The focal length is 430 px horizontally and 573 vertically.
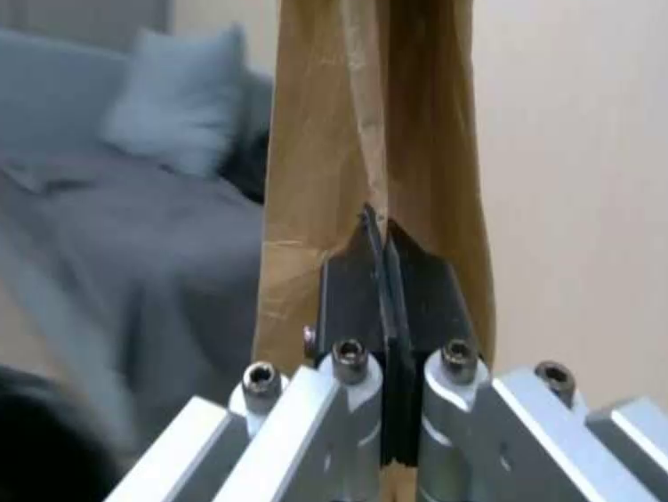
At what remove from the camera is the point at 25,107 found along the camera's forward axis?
1.576m

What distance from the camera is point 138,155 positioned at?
1.394 metres

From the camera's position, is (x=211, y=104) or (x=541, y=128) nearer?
(x=541, y=128)

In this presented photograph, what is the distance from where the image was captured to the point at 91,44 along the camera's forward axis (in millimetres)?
1729

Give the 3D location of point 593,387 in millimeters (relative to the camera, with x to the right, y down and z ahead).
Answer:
(549, 217, 899)

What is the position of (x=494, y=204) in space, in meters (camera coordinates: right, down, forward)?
(0.389, -0.084, 1.042)

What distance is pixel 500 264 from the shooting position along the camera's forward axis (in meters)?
1.035

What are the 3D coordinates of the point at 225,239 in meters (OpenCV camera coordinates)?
(-0.198, -0.015, 0.807)

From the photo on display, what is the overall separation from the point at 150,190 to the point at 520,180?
0.864 metres

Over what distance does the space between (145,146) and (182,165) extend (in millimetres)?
157

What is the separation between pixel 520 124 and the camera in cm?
99.4

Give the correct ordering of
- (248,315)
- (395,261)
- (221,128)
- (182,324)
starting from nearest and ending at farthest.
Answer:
(395,261), (182,324), (248,315), (221,128)

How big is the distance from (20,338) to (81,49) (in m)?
0.935

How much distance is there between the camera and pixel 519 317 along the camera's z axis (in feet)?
3.320

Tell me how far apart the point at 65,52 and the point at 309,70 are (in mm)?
1822

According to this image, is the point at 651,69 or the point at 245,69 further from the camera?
the point at 245,69

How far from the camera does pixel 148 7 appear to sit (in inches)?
72.10

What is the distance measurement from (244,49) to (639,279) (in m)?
1.136

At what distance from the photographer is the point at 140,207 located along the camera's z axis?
894 mm

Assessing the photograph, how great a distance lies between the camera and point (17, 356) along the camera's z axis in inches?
39.67

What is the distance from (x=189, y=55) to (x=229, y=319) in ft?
2.836

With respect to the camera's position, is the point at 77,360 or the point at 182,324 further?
the point at 77,360

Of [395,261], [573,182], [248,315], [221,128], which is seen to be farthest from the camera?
[221,128]
